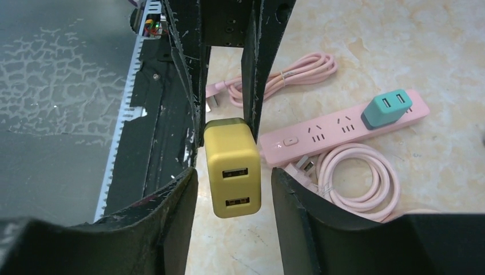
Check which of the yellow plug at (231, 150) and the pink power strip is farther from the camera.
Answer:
The pink power strip.
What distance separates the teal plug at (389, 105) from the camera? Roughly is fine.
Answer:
About 28 centimetres.
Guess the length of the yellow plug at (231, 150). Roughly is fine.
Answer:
About 5 centimetres.
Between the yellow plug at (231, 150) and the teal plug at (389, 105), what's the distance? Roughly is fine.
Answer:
About 25 centimetres.
